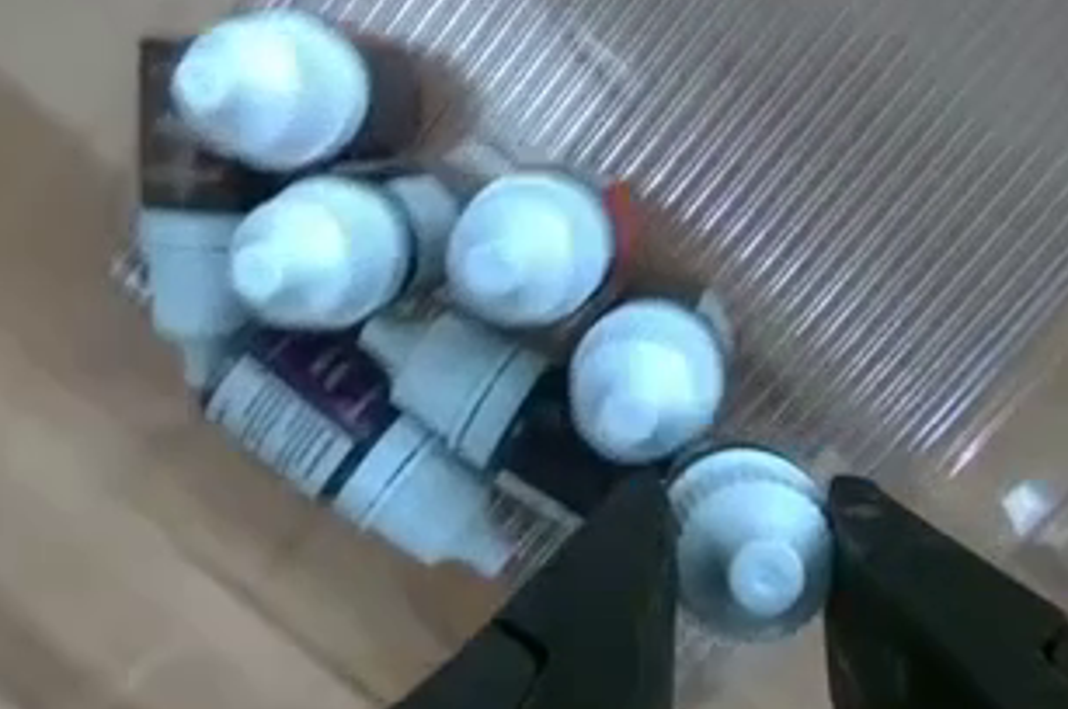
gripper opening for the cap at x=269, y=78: 0.8 in
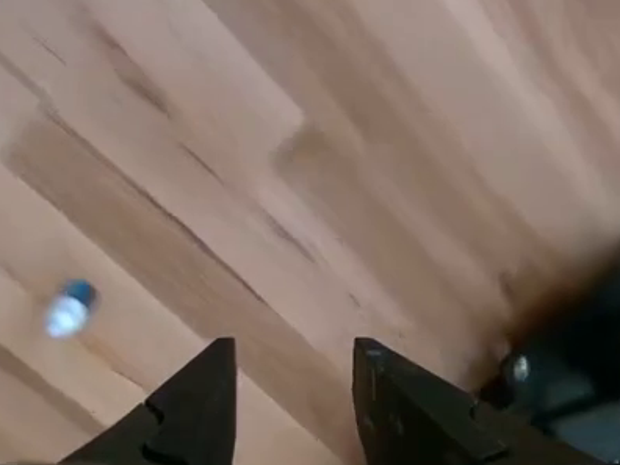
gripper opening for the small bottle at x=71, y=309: 0.8 in
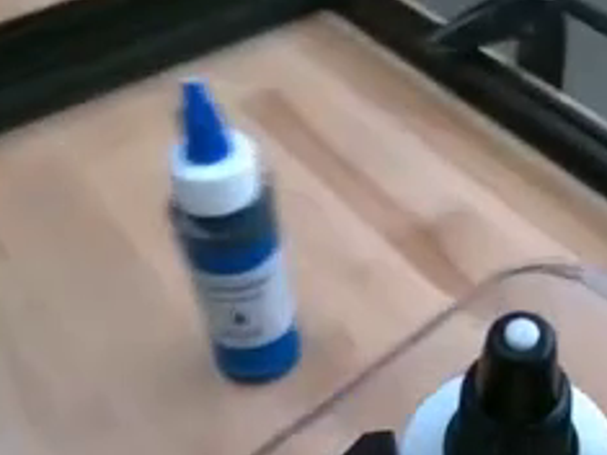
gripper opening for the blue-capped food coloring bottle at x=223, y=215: 1.2 in
